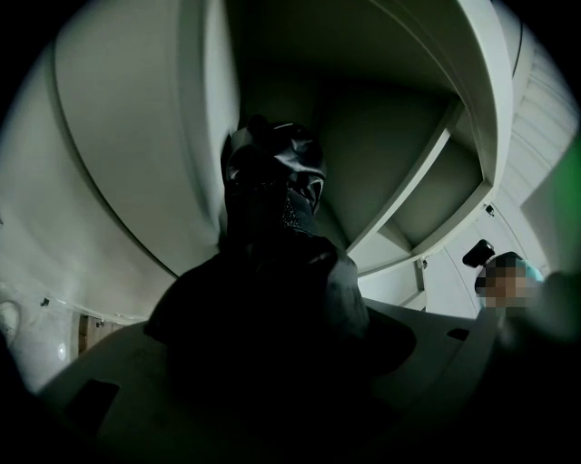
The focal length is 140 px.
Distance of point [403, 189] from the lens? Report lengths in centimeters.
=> 14 centimeters
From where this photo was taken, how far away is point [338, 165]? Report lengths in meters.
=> 0.26 meters
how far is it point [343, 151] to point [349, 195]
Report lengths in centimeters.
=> 9 centimeters
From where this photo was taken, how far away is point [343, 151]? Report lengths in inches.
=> 10 inches
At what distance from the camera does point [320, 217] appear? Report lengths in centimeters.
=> 30 centimeters
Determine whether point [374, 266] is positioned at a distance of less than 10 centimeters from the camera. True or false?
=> false
